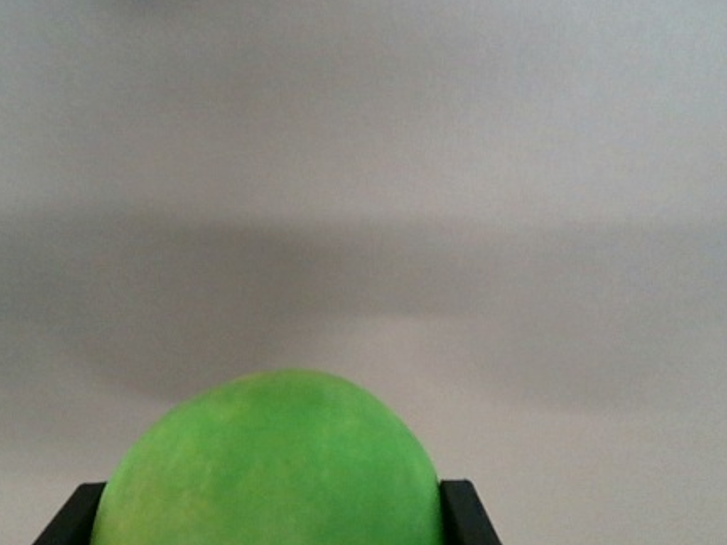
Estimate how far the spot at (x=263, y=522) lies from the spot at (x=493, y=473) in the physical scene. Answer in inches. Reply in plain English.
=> The direct distance between the spot at (x=493, y=473) and the spot at (x=263, y=522) works out to 8.0 inches.
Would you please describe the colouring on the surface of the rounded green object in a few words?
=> Mottled green with yellowish patches
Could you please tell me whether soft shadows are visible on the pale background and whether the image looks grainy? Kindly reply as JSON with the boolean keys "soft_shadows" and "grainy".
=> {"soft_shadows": true, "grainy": true}
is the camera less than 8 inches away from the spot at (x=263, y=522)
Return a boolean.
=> true
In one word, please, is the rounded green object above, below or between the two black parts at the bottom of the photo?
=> Between
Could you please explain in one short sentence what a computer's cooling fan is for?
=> It moves air to carry heat away from the computer's components.
